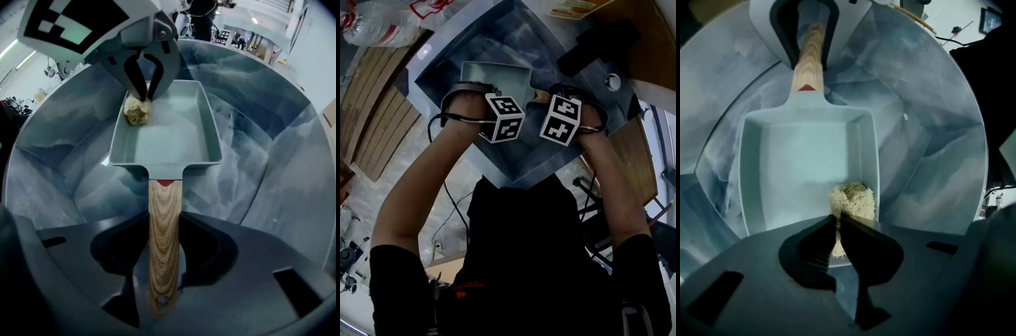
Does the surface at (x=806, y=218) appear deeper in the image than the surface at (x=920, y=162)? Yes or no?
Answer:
No
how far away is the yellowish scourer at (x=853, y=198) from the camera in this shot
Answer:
~11.9cm
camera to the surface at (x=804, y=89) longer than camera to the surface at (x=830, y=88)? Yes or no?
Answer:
No
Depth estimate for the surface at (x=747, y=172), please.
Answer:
~8.7cm
